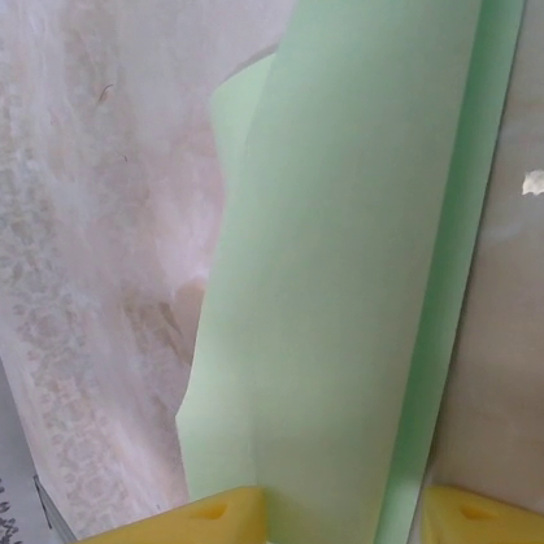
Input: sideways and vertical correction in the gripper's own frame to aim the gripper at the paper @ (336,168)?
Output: 0.1 centimeters to the left; 5.9 centimeters up
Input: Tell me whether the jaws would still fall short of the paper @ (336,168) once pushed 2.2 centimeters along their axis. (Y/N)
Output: N
